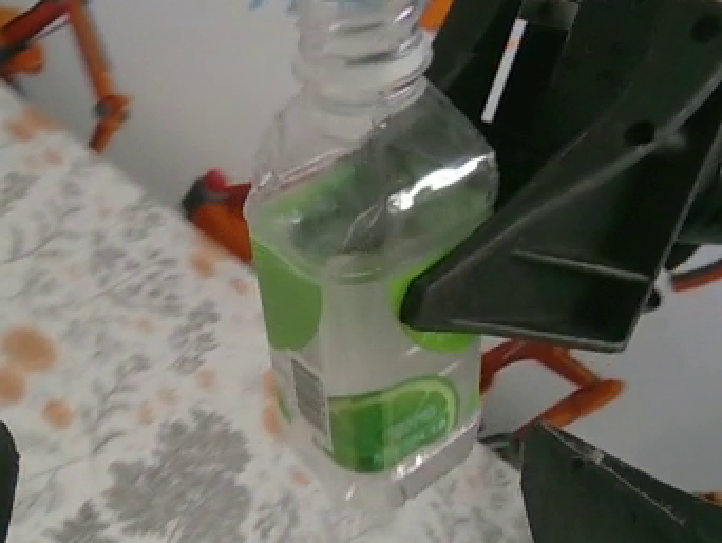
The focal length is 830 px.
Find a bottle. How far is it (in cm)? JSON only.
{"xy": [376, 174], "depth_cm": 19.6}
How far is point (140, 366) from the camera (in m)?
0.612
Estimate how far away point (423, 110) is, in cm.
20.0
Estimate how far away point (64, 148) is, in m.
0.751
